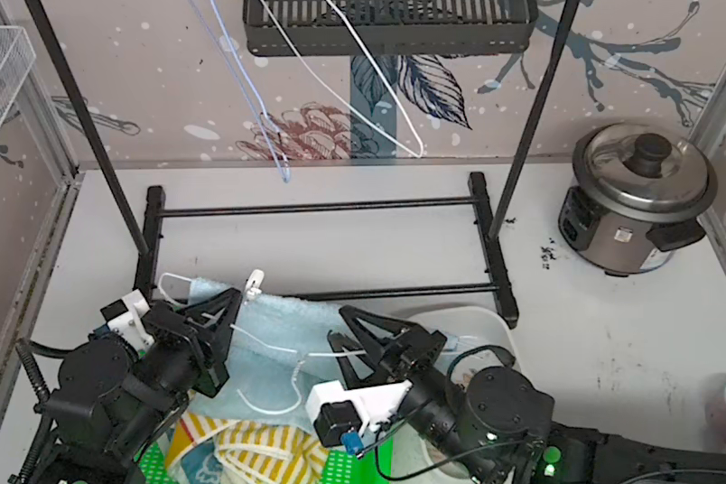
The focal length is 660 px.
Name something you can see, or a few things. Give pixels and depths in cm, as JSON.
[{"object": "yellow striped towel", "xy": [271, 459], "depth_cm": 81.9}, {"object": "silver rice cooker", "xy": [641, 190], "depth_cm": 94.5}]
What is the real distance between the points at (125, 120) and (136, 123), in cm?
2.1
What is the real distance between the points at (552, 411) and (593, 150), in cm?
59.3
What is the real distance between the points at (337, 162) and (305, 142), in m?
0.073
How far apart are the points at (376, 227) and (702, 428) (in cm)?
56.7
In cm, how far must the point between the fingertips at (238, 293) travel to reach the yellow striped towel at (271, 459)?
23.6
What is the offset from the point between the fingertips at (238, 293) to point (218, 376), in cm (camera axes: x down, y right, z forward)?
7.9, -1.2, -5.5
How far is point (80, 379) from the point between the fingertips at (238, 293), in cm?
21.9
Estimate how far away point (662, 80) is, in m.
1.161
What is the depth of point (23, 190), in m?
1.153
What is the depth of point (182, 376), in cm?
63.8
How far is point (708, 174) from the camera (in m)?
0.958
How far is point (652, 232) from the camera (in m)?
0.956
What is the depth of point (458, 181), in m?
1.220
